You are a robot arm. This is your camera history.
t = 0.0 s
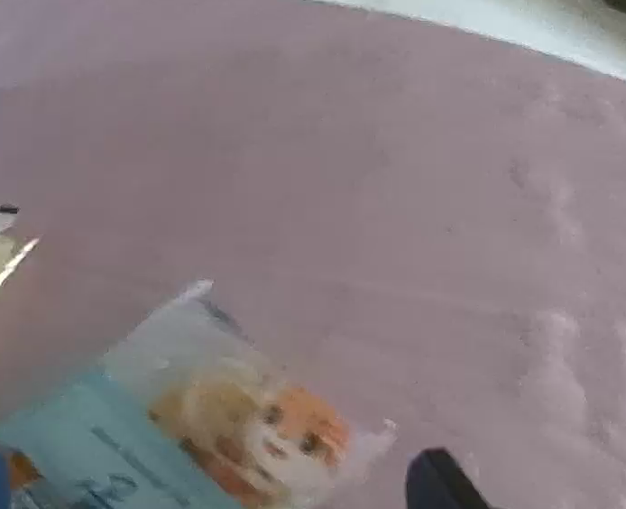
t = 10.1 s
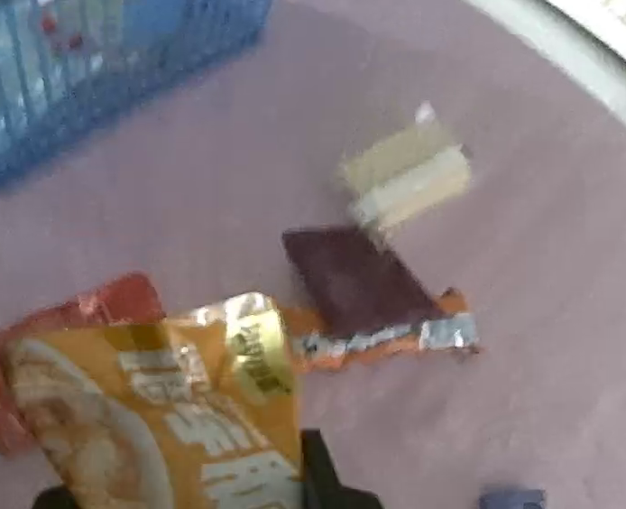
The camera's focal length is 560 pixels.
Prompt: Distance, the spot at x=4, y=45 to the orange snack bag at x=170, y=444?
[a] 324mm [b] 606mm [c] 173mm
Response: [c] 173mm

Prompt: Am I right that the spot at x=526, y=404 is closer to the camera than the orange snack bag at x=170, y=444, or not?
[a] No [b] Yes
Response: [a] No

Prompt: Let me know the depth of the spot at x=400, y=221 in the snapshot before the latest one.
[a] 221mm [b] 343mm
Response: [a] 221mm

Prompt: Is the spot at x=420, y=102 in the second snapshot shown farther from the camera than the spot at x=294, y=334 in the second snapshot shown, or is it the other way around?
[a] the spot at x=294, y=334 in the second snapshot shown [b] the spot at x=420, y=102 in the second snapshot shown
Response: [b] the spot at x=420, y=102 in the second snapshot shown

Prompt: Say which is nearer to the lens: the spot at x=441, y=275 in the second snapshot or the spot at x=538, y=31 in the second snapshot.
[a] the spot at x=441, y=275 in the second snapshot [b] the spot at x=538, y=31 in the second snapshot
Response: [a] the spot at x=441, y=275 in the second snapshot

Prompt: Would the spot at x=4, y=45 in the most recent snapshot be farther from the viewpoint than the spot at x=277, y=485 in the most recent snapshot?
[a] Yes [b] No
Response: [a] Yes

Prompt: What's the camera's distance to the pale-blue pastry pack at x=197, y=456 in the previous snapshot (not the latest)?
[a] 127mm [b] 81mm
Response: [a] 127mm

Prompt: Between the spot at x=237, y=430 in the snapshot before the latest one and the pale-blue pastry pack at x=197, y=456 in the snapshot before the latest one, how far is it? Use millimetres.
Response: 12mm

